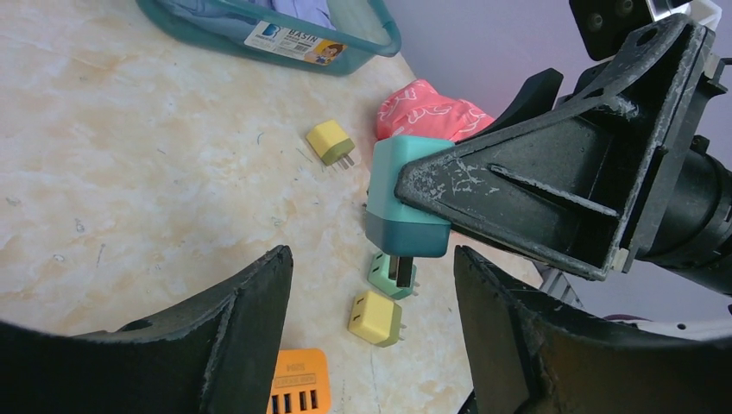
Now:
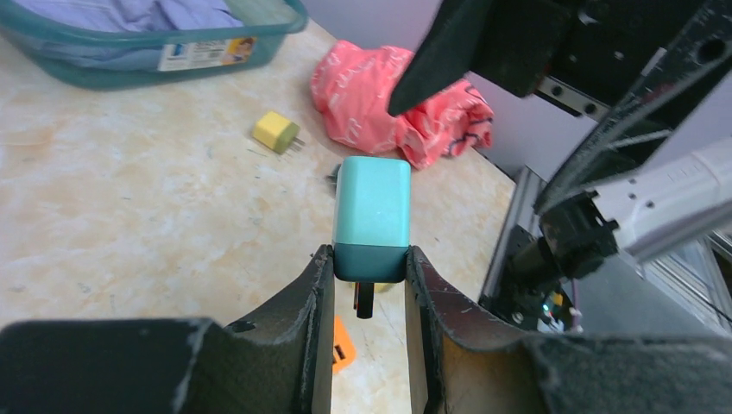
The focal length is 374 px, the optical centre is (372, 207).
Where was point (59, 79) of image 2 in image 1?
[148, 17]
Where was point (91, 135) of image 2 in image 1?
[154, 79]
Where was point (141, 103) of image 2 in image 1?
[213, 67]
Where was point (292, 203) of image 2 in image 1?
[320, 217]
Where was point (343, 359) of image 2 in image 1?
[316, 408]
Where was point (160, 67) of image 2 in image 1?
[246, 41]
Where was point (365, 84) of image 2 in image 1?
[434, 129]
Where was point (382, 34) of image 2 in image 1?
[460, 89]
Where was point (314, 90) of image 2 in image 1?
[381, 116]
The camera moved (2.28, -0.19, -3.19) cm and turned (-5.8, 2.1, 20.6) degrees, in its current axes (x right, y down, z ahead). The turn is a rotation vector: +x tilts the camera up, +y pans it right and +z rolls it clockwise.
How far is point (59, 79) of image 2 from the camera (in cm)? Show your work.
Match in image 1: (148, 17)
Lens distortion: small
Corrected for the turn = (148, 17) rotated by (5.8, -2.1, -20.6) degrees = (54, 65)
Shift in y = 65 - 79 = -14 px
Pixels from centre = 65 - 207 = -142 px
Depth = (focal length × move down - pixels from centre × move ahead) / shift = (374 × (-0.19) - (-142) × (-3.19)) / (-14) = (-71.06 - 452.98) / (-14) = -524.04 / (-14) = 37.4 cm
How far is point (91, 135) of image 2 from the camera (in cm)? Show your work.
Match in image 1: (154, 79)
Lens distortion: small
Corrected for the turn = (154, 79) rotated by (5.8, -2.1, -20.6) degrees = (88, 126)
Shift in y = 126 - 135 = -9 px, too small to triangulate
Depth ≈ 36.2 cm
